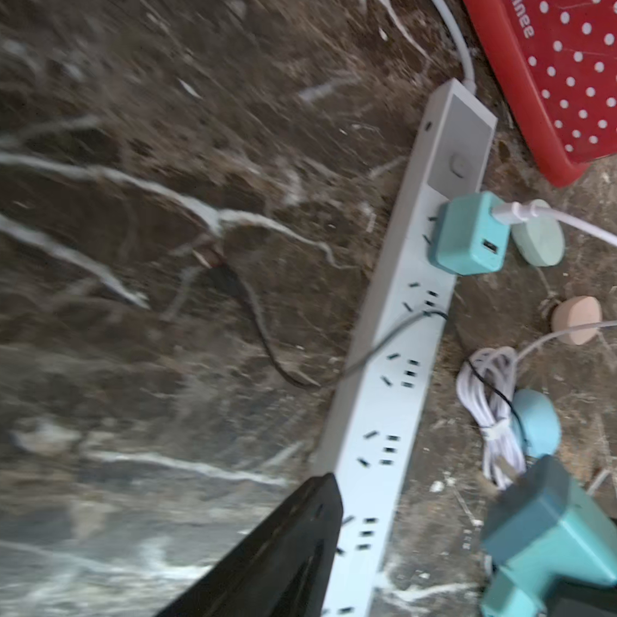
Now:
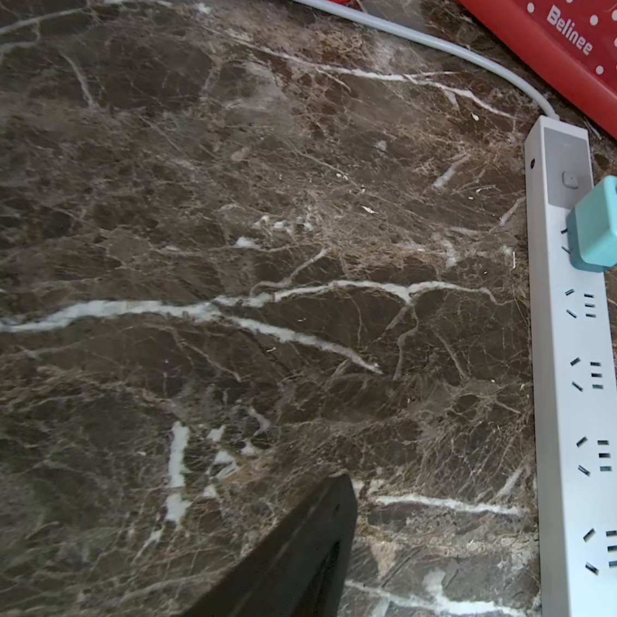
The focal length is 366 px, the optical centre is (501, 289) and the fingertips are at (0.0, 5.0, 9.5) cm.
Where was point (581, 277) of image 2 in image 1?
[432, 273]
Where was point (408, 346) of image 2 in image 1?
[197, 284]
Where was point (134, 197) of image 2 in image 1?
out of view
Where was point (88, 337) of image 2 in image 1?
out of view
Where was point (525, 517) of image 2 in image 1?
[291, 488]
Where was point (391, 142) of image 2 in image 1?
[254, 10]
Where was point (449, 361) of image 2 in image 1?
[249, 314]
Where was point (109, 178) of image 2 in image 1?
out of view
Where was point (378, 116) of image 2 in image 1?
out of view
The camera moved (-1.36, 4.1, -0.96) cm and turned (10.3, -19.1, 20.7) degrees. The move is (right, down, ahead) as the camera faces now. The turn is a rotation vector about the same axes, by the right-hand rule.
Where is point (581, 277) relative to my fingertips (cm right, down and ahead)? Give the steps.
Match in image 1: (432, 273)
Lens distortion: small
Without the rotation = (432, 273) rotated by (-10.3, 19.1, -20.7) degrees = (564, 342)
Disparity in y = 342 - 277 = 65 px
Pixels from centre = 342 - 289 = 53 px
Depth = (focal length · move down - pixels from centre · move ahead) / disparity = (366 · 4.1 - 53 · (-0.96)) / 65 = (1500.6 - (-50.88)) / 65 = 1551.48 / 65 = 23.9 cm
Right of the camera = (x - centre x) · depth / focal length = (581 - 501) · 23.9 / 366 = 5.2 cm
Down from the camera = (y - centre y) · depth / focal length = (277 - 289) · 23.9 / 366 = -0.8 cm
Offset = (right, down, depth) - fingertips = (5.2, -0.8, 23.9) - (0.0, 5.0, 9.5) = (5.2, -5.8, 14.4) cm
Between the fingers? no
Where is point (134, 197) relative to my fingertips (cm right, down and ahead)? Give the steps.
Match in image 1: out of view, so can't triangulate
Depth ≈ 19.1 cm
Right of the camera ≈ -19.2 cm
Down from the camera ≈ -4.6 cm
Offset = (right, down, depth) - fingertips = (-19.2, -4.6, 19.1) - (0.0, 5.0, 9.5) = (-19.2, -9.6, 9.6) cm
Between the fingers? no
